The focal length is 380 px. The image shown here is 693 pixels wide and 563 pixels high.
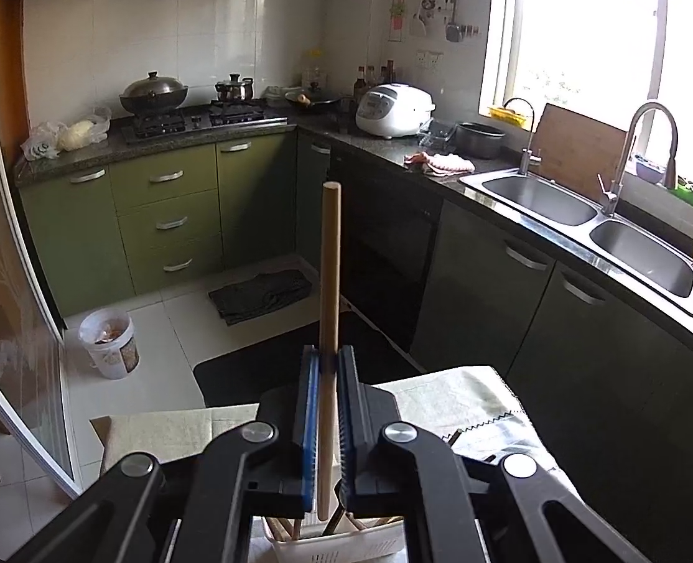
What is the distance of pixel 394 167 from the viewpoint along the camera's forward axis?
120.7 cm

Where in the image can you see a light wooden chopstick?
[330, 292]

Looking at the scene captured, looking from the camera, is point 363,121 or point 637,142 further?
point 363,121

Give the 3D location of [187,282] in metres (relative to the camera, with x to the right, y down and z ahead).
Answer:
(-0.766, 0.010, 1.743)

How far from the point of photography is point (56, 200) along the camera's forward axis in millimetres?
1151

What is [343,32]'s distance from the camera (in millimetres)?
1828

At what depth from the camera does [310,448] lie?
0.079m

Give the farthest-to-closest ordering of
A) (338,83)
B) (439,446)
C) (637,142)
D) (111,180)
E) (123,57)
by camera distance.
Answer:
(338,83) → (123,57) → (111,180) → (637,142) → (439,446)

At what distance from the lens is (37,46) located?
3.616 feet

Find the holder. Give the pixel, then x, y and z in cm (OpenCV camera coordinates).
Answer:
[334,548], at (-0.6, 21.9, 25.8)

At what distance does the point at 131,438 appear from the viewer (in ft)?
1.394

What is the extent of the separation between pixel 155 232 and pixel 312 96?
3.259 ft

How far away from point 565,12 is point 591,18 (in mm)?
120

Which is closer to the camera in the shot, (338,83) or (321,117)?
(321,117)

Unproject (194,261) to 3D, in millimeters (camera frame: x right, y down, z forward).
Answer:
(-713, -90, 1701)

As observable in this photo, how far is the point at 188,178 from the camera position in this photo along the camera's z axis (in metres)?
1.466

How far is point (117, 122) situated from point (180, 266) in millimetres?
833

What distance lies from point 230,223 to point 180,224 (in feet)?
0.797

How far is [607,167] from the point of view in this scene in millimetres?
1059
